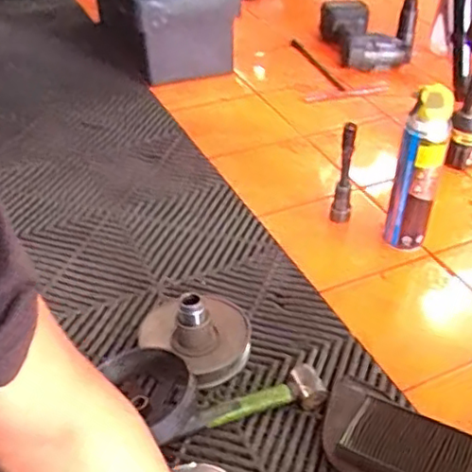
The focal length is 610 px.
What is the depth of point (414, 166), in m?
0.85
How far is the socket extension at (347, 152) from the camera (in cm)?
94.8
